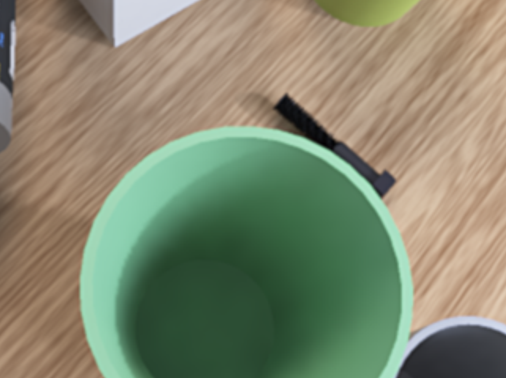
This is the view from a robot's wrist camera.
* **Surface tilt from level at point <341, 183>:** 82 degrees
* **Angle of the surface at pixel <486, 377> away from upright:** 4 degrees
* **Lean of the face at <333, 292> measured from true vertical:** 7 degrees
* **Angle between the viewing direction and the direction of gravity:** 20 degrees
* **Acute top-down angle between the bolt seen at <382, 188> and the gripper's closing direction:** 43 degrees
